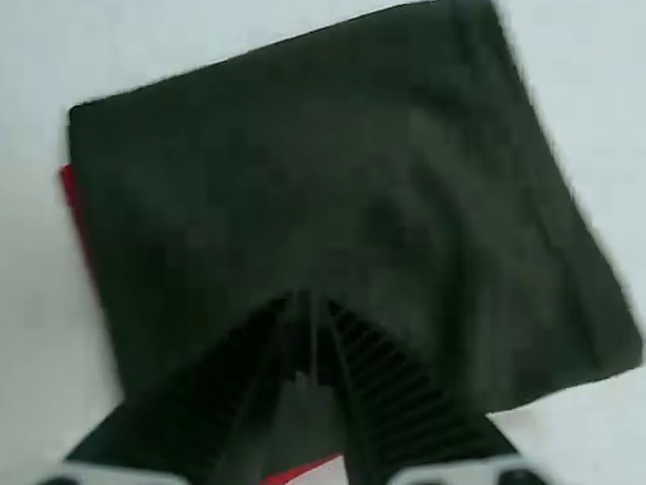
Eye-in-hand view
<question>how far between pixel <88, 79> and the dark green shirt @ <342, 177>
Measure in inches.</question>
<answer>Roughly 4.6 in</answer>
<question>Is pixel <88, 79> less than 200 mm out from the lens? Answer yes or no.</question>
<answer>No</answer>
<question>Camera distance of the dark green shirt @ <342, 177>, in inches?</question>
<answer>Roughly 9.1 in</answer>
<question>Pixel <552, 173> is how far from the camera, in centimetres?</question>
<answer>Roughly 24.0 cm</answer>
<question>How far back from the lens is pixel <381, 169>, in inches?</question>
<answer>Roughly 9.1 in</answer>
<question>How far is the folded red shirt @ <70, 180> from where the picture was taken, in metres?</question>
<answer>Roughly 0.242 m</answer>
